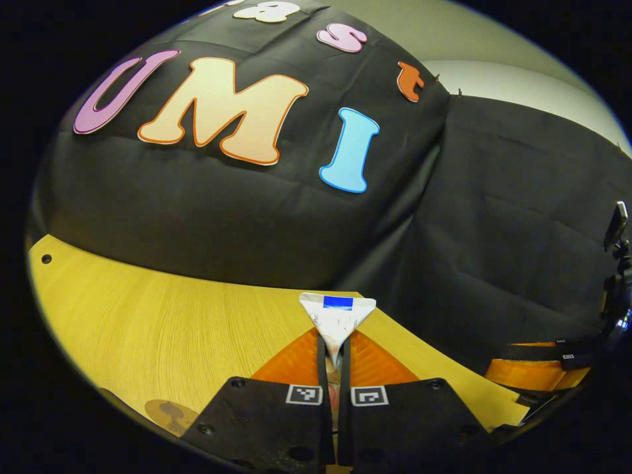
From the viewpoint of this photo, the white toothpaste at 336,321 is 121 mm away.
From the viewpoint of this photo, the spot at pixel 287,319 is 418 mm away.
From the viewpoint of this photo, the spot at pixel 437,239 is 661 mm away.
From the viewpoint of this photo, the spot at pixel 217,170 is 423 mm away.
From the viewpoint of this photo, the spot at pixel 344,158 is 561 mm away.
